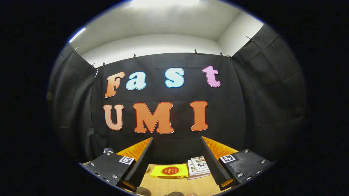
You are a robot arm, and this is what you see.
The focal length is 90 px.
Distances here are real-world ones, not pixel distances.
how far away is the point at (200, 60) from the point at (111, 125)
137.6 cm
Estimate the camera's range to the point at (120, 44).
134.5 cm
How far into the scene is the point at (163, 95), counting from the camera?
84.7 cm
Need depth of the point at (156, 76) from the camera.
90.9 cm
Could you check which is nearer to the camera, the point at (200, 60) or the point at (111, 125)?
the point at (111, 125)
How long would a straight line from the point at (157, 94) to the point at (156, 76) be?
23.3 cm
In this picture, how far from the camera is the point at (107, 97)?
86.1 cm
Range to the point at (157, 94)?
85.0 cm
